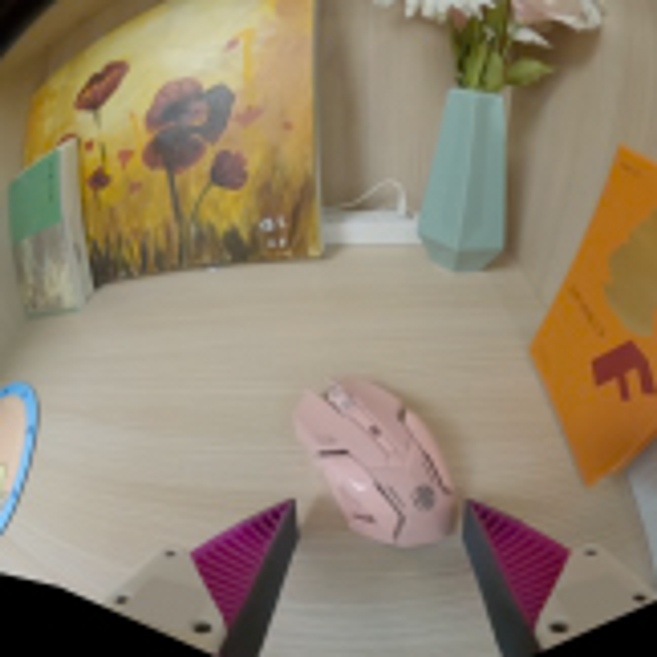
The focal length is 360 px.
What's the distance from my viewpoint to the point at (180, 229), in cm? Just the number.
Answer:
38.5
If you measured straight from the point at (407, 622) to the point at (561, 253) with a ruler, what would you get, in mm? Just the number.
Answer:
325
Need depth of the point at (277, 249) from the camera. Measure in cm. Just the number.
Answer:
38.9
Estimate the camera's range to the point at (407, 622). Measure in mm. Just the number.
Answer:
131
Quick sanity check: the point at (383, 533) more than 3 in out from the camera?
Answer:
yes
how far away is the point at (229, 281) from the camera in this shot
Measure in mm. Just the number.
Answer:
386
